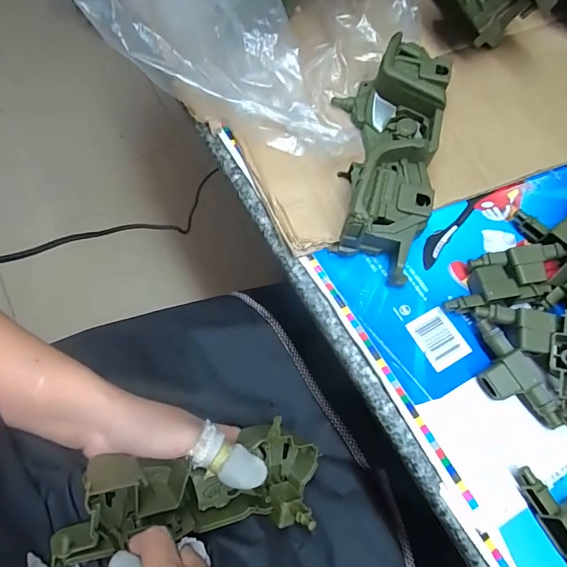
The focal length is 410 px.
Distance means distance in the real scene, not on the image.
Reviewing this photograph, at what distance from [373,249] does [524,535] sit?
7.13 inches

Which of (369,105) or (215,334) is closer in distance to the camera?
(369,105)

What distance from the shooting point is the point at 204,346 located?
0.37m

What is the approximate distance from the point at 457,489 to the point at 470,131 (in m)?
0.26

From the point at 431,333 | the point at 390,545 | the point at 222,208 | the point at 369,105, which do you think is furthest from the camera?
the point at 222,208

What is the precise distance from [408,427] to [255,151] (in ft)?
0.71

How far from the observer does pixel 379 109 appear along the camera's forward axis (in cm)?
30.0

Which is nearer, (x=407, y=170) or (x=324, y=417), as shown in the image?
(x=407, y=170)

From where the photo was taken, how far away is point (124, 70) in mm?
1803

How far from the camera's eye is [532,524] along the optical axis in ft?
0.72

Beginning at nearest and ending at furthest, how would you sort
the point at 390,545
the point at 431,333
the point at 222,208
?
the point at 431,333, the point at 390,545, the point at 222,208

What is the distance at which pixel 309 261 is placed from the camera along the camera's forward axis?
282mm

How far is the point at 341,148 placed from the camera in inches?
12.07

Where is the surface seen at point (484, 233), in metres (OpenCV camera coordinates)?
(0.141, -0.035, 0.287)

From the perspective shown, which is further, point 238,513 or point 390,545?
point 390,545

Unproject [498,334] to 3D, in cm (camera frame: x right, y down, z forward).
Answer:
(12.8, 3.0, 24.4)

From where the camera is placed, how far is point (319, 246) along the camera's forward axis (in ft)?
0.92

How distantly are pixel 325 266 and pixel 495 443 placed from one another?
14.8 cm

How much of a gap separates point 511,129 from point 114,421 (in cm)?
35.7

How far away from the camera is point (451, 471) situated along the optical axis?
233 mm

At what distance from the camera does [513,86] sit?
32.9 centimetres

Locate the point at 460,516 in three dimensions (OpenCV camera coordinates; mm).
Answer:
(97, 127, 224)

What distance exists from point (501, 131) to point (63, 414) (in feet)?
1.23
